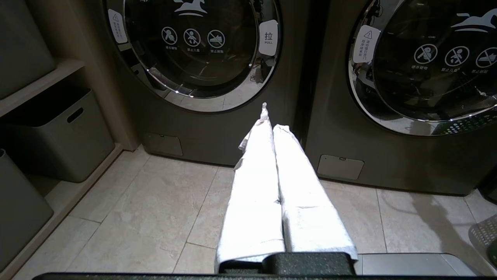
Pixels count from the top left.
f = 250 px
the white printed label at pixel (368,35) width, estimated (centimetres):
5.5
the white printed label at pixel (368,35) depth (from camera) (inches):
26.5
